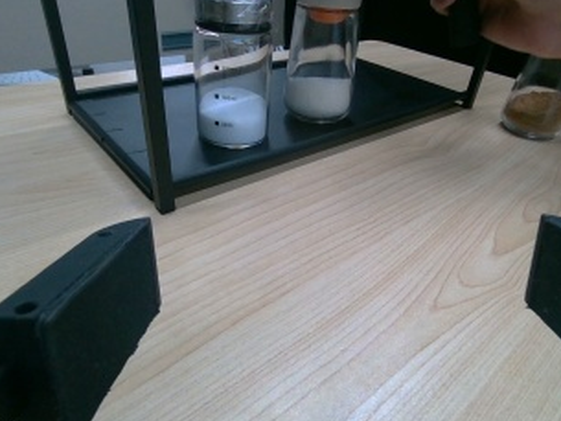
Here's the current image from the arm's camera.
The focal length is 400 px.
Q1. Which has the larger distance to the camera, the spot at pixel (149, 68) or the white-lidded jar at (320, 63)?
A1. The white-lidded jar at (320, 63)

Q2. Check: the spot at pixel (317, 171) nearer than 15 cm to camera? True or false?
A2. False

Q3. I want the depth gap: how far behind the spot at pixel (234, 374) is the spot at pixel (420, 68) in cm? Roughly is fine.
A3. 46 cm

Q4. Can you tell how far the spot at pixel (251, 386) is from the camera in cm? Roughly is fine.
A4. 18 cm

